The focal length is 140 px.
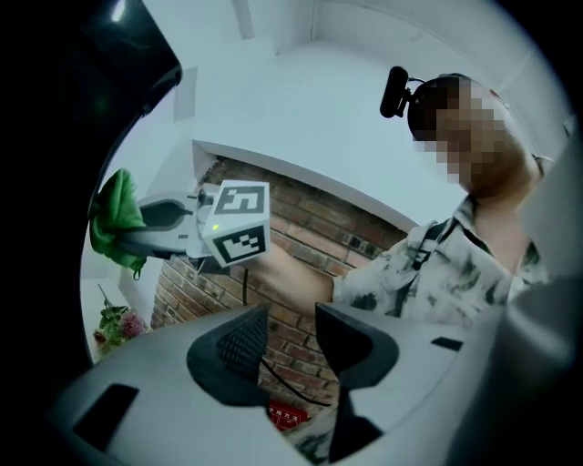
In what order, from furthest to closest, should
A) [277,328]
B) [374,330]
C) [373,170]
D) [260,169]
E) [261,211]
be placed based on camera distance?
[260,169] → [277,328] → [373,170] → [261,211] → [374,330]

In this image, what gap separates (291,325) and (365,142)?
69.9 centimetres

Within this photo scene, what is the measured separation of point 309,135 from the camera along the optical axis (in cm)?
39.6

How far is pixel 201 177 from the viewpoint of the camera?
1.849 feet

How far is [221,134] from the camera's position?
41.5 cm

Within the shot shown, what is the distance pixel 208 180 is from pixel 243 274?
1.506 feet

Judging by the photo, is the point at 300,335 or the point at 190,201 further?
the point at 300,335

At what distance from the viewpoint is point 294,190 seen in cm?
52.9

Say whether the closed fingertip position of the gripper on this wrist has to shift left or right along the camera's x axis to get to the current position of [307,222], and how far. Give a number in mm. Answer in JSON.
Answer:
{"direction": "right", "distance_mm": 51}

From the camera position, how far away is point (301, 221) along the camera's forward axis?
19.98 inches

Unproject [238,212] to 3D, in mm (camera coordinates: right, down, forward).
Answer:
(-53, -21, 130)

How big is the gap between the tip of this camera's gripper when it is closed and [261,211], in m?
0.09

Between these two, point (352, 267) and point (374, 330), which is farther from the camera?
point (352, 267)

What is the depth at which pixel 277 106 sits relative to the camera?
0.42 m

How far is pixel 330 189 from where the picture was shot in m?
0.43

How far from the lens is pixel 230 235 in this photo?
4.92 inches

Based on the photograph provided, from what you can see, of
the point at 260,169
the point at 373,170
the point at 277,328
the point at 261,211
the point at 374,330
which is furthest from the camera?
the point at 260,169

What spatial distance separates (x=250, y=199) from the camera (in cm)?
14.3

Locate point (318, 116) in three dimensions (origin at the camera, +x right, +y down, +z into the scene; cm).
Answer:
(9.8, -42.8, 40.8)

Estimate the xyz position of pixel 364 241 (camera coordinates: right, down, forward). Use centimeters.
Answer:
(27.8, 3.0, 48.4)

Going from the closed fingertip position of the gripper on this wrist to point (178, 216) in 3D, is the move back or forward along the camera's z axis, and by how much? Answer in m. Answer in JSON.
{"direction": "forward", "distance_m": 0.033}

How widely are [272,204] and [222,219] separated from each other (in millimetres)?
414

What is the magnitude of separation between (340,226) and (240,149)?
45.3 centimetres

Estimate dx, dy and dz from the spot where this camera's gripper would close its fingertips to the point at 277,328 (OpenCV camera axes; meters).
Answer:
(-0.060, 0.293, 0.334)

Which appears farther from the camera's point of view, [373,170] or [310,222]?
[310,222]

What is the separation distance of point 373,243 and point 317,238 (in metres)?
0.22

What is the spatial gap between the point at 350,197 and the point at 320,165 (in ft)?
0.47
